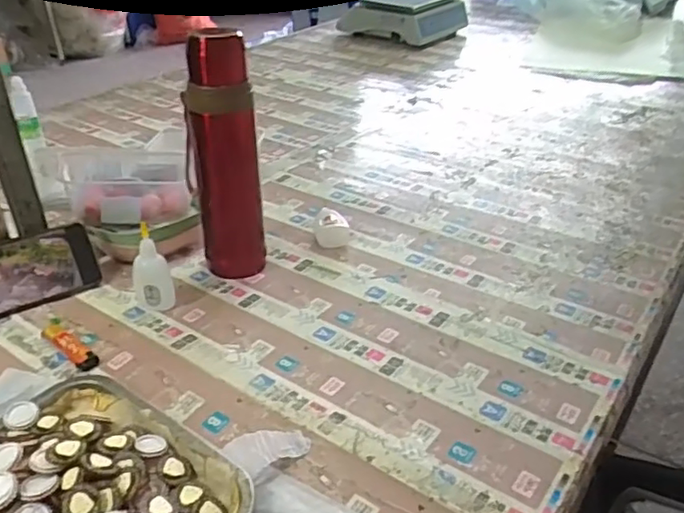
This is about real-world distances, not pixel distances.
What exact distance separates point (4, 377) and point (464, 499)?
17.15 inches

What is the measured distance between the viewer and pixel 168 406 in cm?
56.4

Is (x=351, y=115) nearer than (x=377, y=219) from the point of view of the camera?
No

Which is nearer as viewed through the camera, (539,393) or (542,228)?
(539,393)

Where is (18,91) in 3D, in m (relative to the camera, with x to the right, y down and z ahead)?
(-0.528, -0.268, 1.017)

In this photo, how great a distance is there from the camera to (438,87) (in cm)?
140.5

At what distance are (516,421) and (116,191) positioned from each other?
0.551 m

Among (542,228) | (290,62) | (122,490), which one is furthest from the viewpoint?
(290,62)

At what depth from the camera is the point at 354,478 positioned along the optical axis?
1.632 feet

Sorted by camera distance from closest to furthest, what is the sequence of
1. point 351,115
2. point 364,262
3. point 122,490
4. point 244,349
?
point 122,490
point 244,349
point 364,262
point 351,115

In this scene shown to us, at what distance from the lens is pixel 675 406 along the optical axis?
1475 millimetres

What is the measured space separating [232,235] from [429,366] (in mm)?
274

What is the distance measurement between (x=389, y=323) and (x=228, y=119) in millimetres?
275

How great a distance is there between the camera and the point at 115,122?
1.225 meters

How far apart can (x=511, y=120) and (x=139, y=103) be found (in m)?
0.763

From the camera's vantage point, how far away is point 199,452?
0.499 metres

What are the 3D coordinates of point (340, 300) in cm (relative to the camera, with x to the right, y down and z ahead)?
(-0.2, 5.0, 70.3)

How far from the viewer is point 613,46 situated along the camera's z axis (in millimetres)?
1670

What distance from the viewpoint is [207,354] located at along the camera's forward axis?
2.037ft

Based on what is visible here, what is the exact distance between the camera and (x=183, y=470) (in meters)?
0.488

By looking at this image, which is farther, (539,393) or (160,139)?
(160,139)

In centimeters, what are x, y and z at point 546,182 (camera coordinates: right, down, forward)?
(32.1, -11.6, 98.0)

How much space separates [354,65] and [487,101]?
1.228 ft
